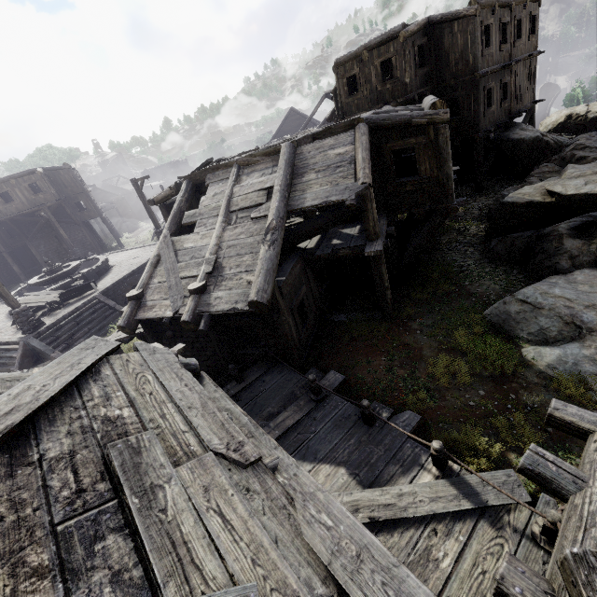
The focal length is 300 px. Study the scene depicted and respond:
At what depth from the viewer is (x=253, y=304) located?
725 cm

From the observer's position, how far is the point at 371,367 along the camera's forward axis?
8344 millimetres

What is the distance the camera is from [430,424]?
6477 millimetres

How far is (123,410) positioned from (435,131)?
10.2m

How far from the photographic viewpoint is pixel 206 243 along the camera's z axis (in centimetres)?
948

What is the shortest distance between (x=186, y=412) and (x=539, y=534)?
16.8ft

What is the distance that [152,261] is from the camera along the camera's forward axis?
1004 centimetres

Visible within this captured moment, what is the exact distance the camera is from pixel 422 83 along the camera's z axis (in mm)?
15945

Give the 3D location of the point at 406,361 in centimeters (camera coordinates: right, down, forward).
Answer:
(296, 173, 819)

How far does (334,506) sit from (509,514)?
12.7ft

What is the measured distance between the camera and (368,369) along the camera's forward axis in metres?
8.29

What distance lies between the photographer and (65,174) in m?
30.6

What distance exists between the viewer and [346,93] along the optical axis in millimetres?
17984

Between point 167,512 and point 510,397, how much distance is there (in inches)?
273

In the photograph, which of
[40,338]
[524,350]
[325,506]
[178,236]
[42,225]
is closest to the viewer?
[325,506]

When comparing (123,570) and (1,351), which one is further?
(1,351)

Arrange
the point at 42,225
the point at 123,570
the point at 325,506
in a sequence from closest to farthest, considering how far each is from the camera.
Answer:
the point at 123,570
the point at 325,506
the point at 42,225

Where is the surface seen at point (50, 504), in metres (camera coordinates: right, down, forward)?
(-1.79, 1.48, 2.15)

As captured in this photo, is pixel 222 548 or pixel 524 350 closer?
pixel 222 548

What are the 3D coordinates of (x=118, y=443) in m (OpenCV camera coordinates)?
(-1.55, 1.26, 2.58)

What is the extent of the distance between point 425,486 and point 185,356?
797cm

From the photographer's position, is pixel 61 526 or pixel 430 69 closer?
pixel 61 526

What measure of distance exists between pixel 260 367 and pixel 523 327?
285 inches
